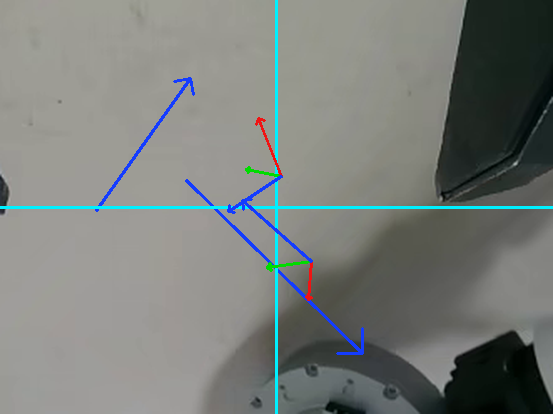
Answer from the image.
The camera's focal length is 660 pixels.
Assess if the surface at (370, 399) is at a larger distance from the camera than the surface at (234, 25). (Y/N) Y
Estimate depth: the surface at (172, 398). 311 millimeters
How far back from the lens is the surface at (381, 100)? 222 millimeters
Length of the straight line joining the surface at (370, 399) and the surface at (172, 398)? 107 millimeters
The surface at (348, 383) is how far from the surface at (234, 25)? 141 millimeters
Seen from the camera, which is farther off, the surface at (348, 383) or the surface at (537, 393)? the surface at (348, 383)
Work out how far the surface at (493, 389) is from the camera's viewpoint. 228 millimeters
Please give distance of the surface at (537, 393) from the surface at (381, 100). 113 millimeters
